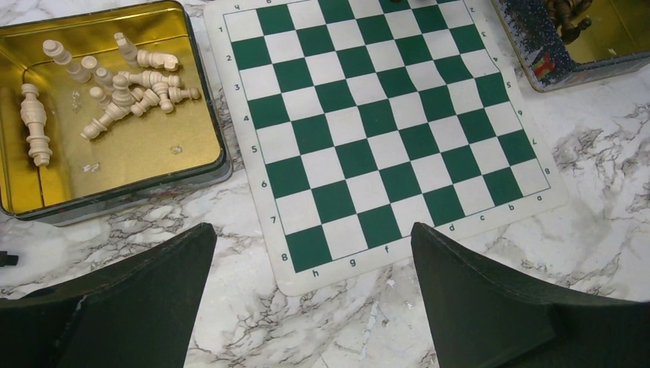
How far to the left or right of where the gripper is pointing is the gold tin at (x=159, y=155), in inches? 6.2 in left
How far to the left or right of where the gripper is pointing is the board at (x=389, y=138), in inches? 2.9 in right
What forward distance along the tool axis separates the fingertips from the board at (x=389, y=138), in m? 0.190 m
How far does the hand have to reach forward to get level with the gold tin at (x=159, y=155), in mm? 152 mm
